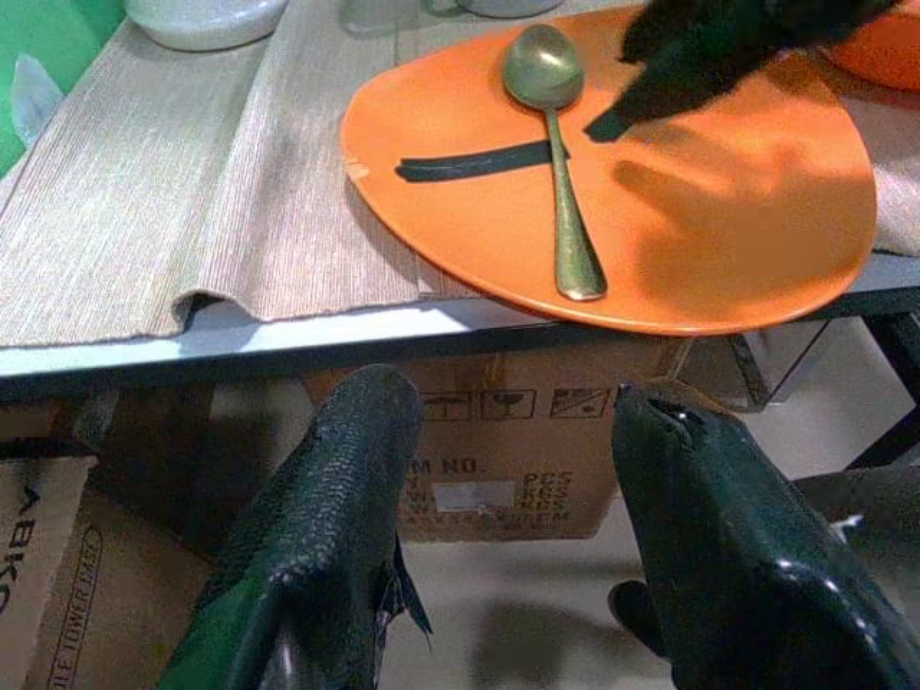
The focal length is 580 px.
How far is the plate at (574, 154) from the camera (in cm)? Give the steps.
Actual span ≈ 22.9 cm
Edges: (361, 86), (868, 249)
Apparent span = √((868 − 361)² + (249 − 86)²) = 533 px
Depth = focal length × actual span / apparent span = 580 × 22.9 / 533 = 24.9 cm
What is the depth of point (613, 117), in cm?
27.4
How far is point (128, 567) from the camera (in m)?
0.414
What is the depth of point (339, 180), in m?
0.267
